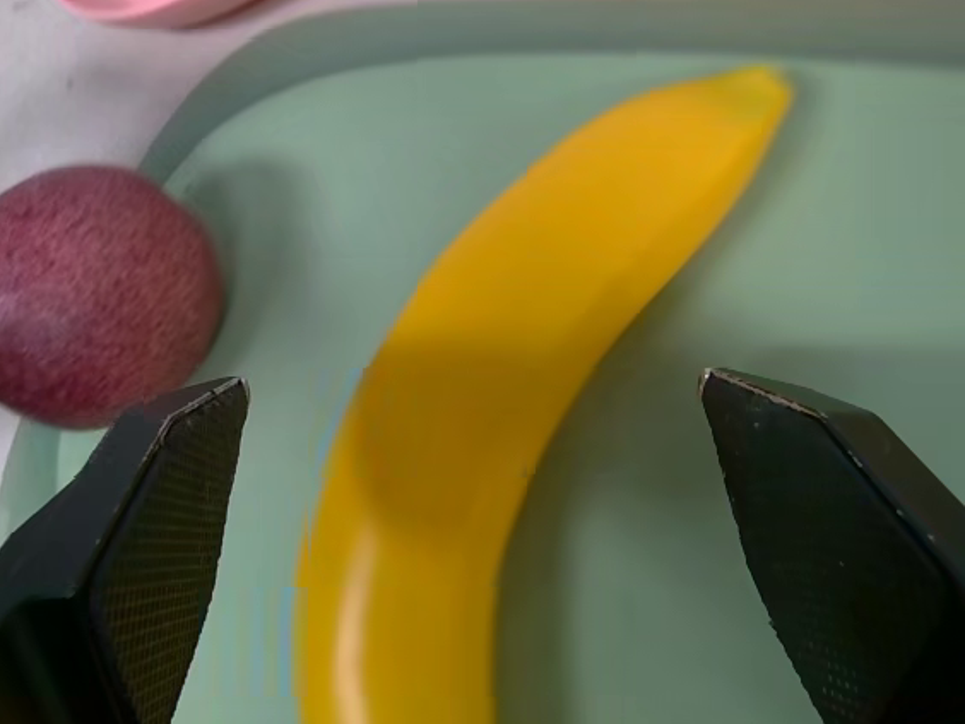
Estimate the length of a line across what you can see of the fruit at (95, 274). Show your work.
Actual size: about 6.1 cm
Edges: (19, 412), (147, 181)
Size in pixels = sqrt((147 - 19)^2 + (412 - 181)^2) = 264 px
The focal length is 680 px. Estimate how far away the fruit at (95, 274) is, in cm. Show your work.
Depth = focal length * actual size / size in pixels = 680 * 6.1 / 264 = 15.7 cm
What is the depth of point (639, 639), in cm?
11.5
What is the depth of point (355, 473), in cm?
11.7
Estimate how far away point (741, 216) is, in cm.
12.6
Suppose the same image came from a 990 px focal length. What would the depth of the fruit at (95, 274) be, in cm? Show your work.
Depth = focal length * actual size / size in pixels = 990 * 6.1 / 264 = 22.9 cm
